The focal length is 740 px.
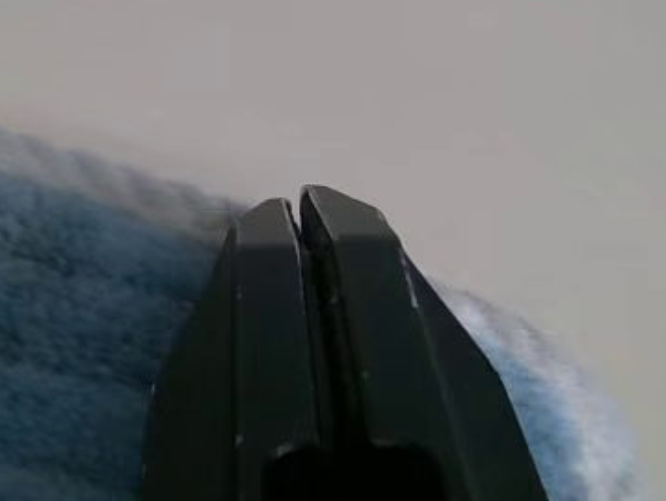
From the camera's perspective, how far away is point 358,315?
0.222 ft

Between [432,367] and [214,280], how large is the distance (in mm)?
23

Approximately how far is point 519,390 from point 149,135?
6.3 cm

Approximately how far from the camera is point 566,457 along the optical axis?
0.099 meters

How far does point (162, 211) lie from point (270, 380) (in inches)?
1.71

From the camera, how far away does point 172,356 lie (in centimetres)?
6.7

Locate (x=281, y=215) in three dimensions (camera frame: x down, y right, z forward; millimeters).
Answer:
(-4, -6, 88)

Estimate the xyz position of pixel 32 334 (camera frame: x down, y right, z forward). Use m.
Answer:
(0.010, -0.036, 0.085)

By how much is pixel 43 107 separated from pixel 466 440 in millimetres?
77

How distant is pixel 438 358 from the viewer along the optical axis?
0.222 ft

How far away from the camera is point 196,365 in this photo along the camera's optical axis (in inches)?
2.57

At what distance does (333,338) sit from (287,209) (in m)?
0.027

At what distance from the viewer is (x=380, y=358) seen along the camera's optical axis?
0.213ft

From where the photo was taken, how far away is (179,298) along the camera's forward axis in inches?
3.68

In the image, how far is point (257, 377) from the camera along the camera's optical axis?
0.063 m

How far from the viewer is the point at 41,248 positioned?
8.9 centimetres

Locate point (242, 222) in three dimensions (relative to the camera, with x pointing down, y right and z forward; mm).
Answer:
(-3, -10, 84)

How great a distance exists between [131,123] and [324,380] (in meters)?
0.060
